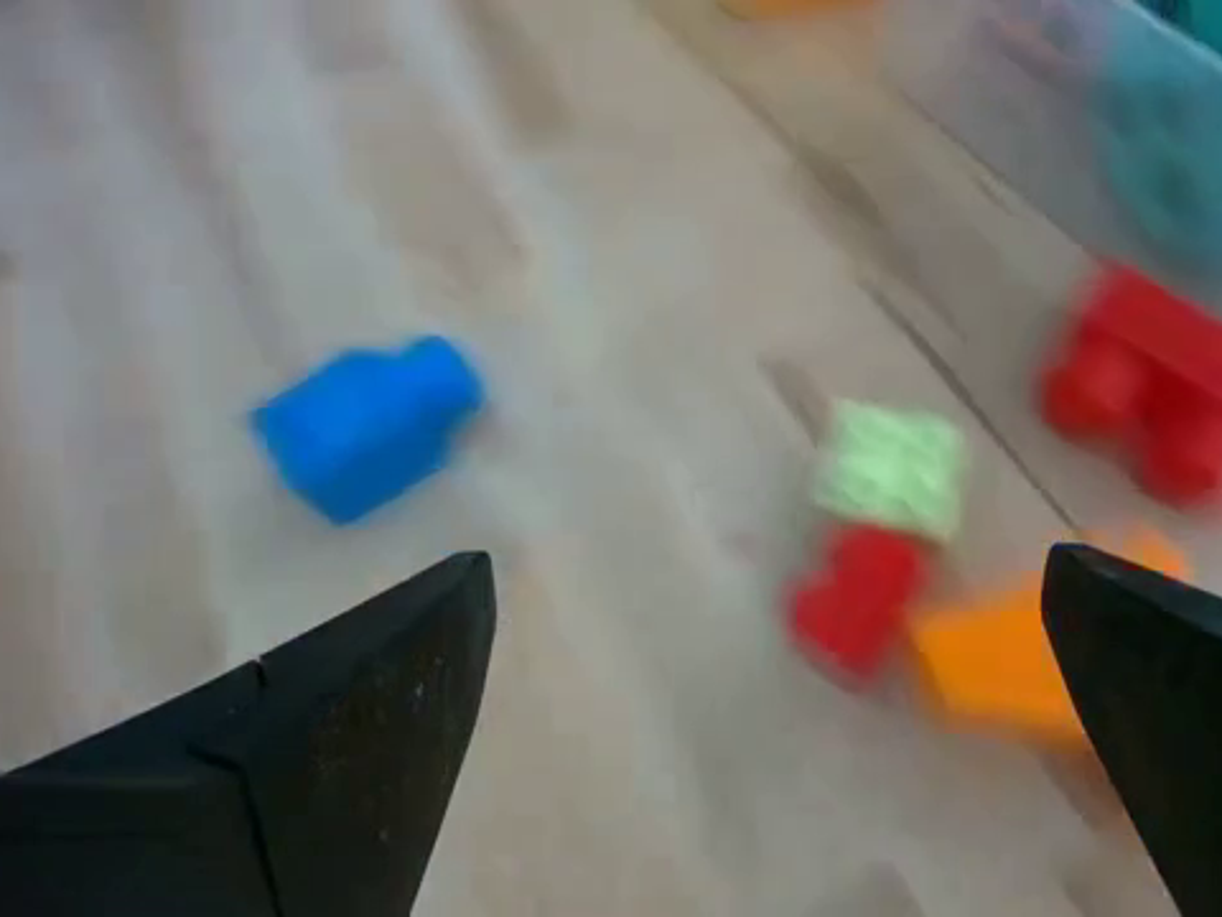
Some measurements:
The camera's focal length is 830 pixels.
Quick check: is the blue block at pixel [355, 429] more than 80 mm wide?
No
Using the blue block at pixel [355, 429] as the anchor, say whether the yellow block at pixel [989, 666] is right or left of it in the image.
Right
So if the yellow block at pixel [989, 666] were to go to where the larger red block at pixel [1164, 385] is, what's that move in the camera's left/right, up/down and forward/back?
56 mm to the right, then 63 mm up, then 32 mm forward
